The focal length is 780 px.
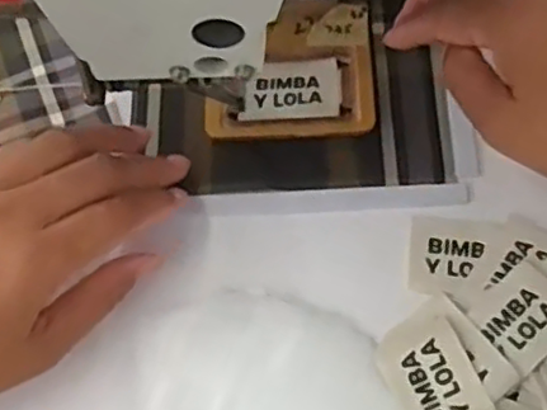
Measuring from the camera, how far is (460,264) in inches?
13.39

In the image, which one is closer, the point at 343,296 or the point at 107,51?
the point at 107,51

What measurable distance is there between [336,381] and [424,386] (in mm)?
35

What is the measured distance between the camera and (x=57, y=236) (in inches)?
11.35

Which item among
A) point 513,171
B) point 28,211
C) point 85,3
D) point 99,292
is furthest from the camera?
point 513,171

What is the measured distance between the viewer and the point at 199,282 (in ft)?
1.119

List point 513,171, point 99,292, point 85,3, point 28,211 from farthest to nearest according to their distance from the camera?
point 513,171 > point 99,292 > point 28,211 > point 85,3

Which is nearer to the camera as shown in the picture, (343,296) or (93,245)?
(93,245)

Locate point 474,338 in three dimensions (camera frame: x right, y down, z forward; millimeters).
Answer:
(83, 55, 323)

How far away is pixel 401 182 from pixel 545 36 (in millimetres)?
99

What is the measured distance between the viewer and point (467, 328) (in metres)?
0.325

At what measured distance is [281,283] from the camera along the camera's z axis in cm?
34.2

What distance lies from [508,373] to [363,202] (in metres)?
0.097

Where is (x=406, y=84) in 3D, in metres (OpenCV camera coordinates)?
(0.065, -0.059, 0.379)

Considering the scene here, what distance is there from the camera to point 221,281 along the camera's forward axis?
1.124 ft

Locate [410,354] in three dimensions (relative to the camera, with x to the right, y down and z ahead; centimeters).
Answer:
(5.6, 6.1, 32.2)

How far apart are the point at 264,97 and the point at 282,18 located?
0.044m

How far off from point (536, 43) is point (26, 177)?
7.83 inches

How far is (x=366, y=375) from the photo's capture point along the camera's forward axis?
320mm

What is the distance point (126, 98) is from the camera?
0.385 m

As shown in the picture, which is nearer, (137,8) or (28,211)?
(137,8)

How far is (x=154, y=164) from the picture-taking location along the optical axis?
0.341 m

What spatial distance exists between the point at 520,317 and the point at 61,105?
0.237 m
